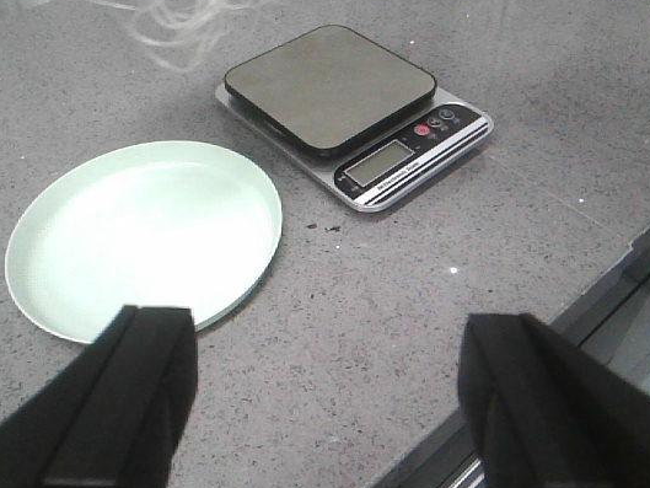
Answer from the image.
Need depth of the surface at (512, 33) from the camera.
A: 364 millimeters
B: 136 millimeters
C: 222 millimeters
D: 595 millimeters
D: 595 millimeters
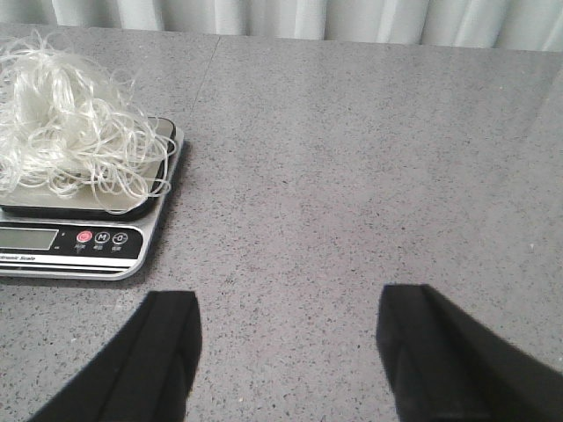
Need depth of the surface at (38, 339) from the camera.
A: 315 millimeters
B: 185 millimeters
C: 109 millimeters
A: 315 millimeters
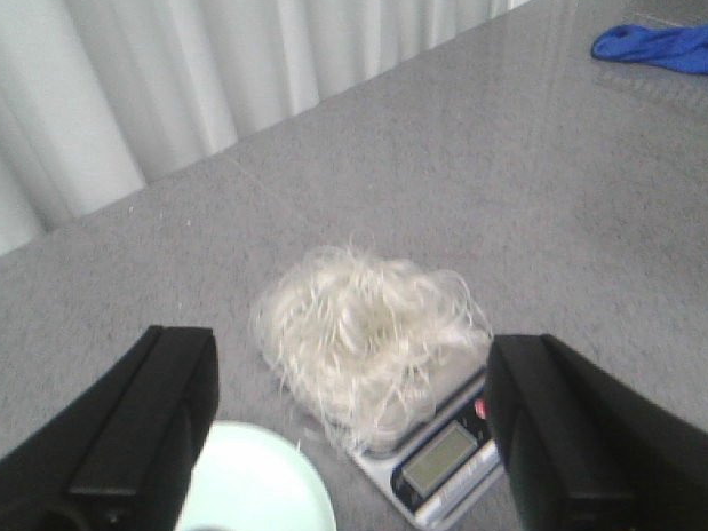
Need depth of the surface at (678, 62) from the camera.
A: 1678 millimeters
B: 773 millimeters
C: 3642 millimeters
B: 773 millimeters
